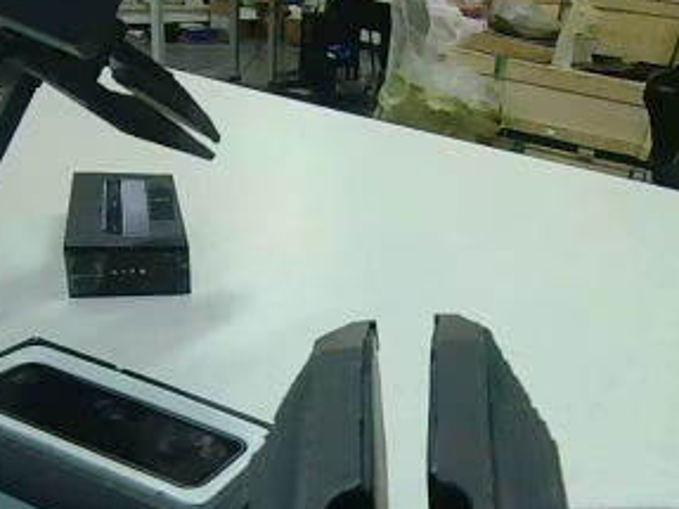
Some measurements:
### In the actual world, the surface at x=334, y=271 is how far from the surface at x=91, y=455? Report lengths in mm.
210 mm

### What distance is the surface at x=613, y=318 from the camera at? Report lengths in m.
0.366 m

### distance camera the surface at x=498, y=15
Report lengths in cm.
293.5 cm

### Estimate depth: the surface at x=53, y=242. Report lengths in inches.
15.5 in

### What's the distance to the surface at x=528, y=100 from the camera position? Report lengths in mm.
2618 mm

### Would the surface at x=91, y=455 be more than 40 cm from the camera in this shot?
no

